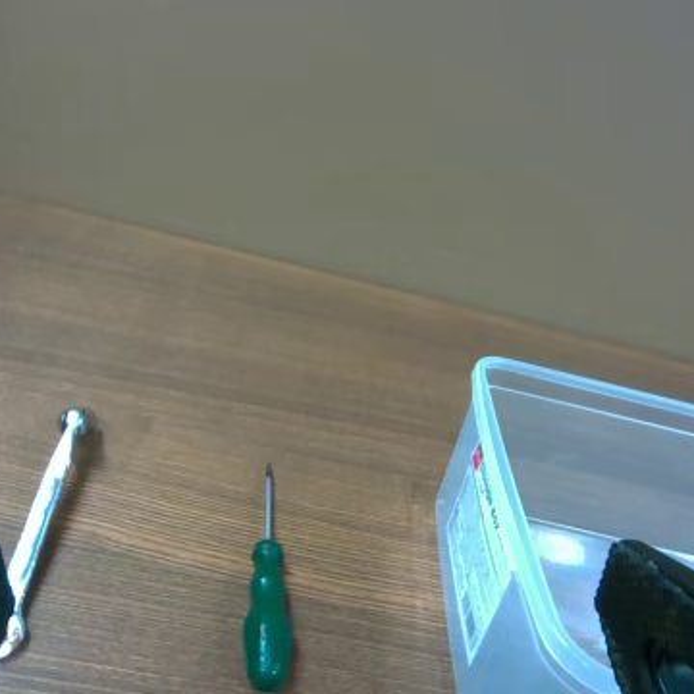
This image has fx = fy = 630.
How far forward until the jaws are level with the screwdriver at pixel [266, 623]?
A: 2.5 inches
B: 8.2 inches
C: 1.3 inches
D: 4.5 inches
D

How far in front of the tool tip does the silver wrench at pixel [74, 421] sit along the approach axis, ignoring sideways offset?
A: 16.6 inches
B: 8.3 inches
B

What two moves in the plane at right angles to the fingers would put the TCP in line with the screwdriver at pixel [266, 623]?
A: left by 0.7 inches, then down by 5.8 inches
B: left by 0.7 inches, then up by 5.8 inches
A

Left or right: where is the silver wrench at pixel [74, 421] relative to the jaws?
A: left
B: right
A

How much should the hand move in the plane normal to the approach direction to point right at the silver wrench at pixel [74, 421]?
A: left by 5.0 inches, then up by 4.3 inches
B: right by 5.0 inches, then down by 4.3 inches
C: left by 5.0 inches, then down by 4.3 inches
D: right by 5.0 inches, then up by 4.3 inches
C

